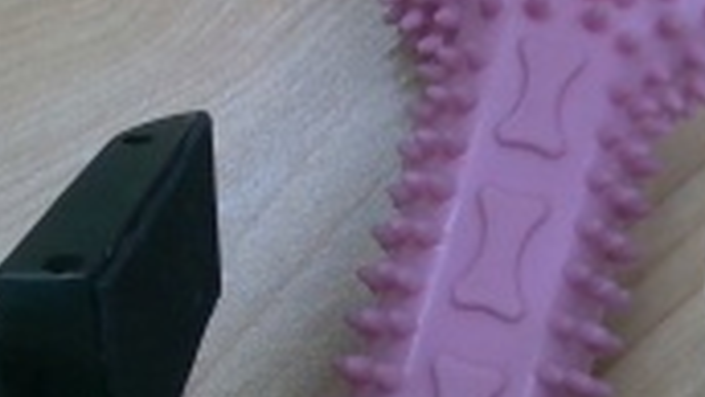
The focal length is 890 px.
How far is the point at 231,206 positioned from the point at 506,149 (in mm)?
50

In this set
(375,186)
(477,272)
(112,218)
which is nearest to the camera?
(112,218)

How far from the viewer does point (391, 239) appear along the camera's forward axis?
0.11 metres

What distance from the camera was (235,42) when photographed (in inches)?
5.78

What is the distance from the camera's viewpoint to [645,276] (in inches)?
5.13

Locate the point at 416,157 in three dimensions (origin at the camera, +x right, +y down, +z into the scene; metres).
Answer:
(0.008, -0.005, 0.113)

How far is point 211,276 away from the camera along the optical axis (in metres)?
0.10

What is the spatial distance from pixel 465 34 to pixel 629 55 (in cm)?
2.1

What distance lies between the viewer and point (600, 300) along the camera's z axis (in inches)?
4.16

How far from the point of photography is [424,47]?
110 millimetres

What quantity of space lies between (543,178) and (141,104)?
71mm

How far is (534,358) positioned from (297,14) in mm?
73

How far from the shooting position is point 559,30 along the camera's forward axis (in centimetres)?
11.1

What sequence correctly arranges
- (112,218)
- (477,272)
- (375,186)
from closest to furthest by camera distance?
1. (112,218)
2. (477,272)
3. (375,186)

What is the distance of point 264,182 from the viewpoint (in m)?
0.14

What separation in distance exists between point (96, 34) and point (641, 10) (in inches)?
3.50

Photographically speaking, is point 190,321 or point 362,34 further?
point 362,34

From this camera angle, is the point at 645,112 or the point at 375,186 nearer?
the point at 645,112

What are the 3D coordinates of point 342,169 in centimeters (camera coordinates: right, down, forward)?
(-0.1, -0.5, 13.9)

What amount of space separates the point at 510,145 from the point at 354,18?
0.05 metres

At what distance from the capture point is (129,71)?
14.7 centimetres

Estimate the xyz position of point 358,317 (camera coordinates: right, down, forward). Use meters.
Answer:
(0.001, 0.014, 0.108)

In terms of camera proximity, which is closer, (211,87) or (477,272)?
(477,272)
